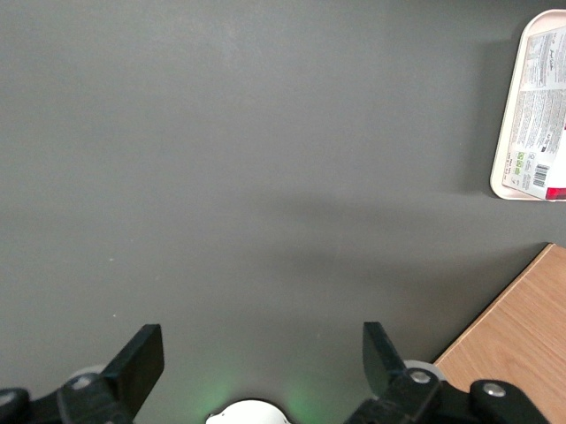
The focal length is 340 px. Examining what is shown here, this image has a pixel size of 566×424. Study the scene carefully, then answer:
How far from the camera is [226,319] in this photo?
0.62 metres

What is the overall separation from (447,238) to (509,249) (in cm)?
11.3

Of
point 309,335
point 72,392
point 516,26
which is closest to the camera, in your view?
point 72,392

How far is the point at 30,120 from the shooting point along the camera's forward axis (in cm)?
51.8

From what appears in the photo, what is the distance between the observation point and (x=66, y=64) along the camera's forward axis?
0.49m

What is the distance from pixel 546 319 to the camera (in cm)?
51.3

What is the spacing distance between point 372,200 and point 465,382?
34.2cm

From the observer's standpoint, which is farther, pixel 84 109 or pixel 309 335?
pixel 309 335

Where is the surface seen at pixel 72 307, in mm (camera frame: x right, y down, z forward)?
(-385, 166, 618)

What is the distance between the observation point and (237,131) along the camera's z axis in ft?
1.71

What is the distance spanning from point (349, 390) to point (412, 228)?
1.159 ft

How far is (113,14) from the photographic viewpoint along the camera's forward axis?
474 mm

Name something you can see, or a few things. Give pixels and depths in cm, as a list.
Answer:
- box (539, 116): 46.2 cm

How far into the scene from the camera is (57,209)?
1.840ft

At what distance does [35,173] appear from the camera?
54.2 cm

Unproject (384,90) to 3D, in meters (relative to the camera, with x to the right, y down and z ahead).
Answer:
(0.145, -0.186, 0.503)

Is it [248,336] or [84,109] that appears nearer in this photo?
[84,109]

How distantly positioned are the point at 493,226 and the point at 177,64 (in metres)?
0.56
